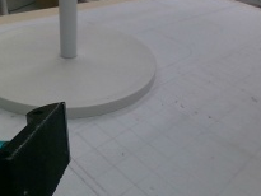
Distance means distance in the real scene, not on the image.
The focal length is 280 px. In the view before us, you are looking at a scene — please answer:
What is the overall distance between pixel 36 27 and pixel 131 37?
13.7 cm

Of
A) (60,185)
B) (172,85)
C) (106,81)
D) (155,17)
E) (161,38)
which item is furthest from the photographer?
(155,17)

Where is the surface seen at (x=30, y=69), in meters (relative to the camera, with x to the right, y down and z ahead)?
(-0.108, -0.031, 0.307)

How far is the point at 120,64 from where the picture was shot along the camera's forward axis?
336 mm

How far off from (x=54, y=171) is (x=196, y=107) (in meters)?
0.226

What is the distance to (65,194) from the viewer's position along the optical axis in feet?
0.633

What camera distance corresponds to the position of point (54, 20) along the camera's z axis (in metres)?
0.460

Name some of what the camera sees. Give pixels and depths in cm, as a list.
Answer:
- stand (64, 73): 30.7 cm

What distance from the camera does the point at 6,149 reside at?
7.1 cm

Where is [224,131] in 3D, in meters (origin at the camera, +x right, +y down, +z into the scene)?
(0.092, 0.033, 0.266)

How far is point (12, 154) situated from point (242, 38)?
49.0cm

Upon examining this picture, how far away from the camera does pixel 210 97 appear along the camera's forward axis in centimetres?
31.4

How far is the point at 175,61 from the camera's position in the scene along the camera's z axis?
1.252 ft

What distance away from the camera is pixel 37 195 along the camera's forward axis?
79mm

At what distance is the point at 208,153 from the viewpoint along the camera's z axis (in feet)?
0.782

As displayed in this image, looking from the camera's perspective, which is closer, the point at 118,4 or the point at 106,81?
the point at 106,81

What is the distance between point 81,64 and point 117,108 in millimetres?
82

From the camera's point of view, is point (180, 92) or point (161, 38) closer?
point (180, 92)
